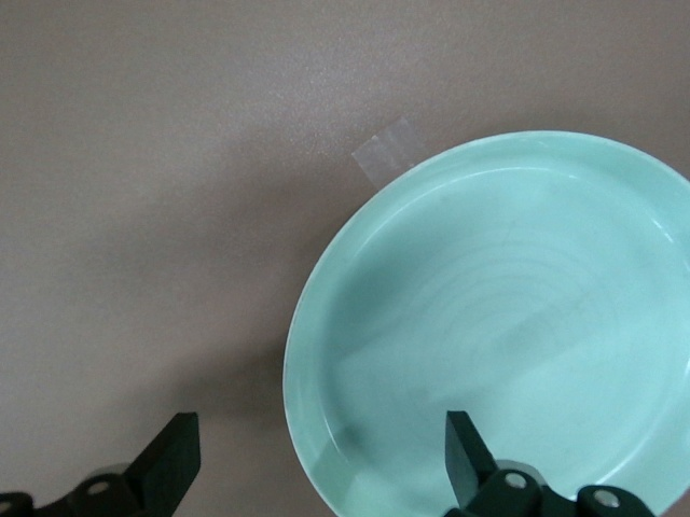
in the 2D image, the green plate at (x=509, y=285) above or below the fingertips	above
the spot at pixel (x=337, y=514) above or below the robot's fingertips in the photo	below
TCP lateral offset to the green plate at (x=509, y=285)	7 centimetres to the right
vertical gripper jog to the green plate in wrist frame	5 centimetres up
